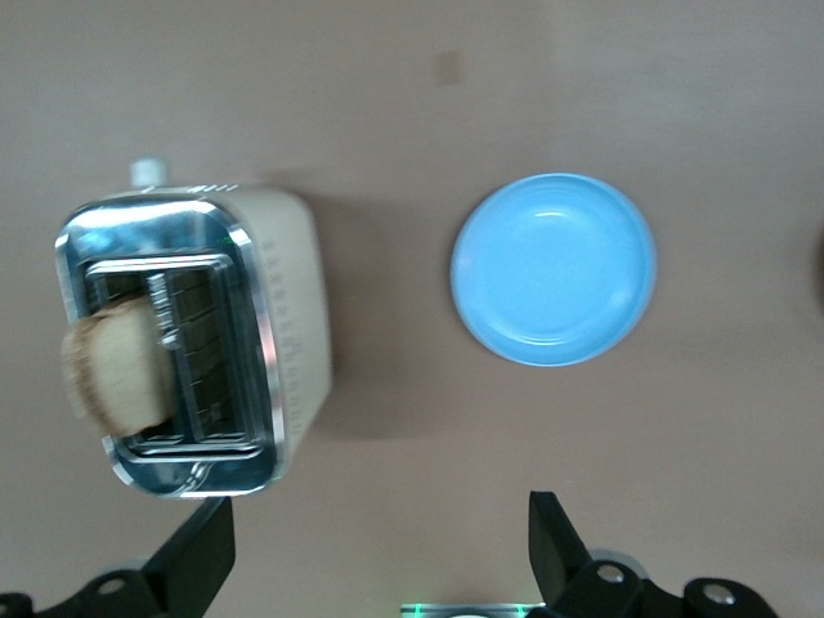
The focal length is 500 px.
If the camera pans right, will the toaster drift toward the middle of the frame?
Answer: no
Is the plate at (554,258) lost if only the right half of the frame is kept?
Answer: no
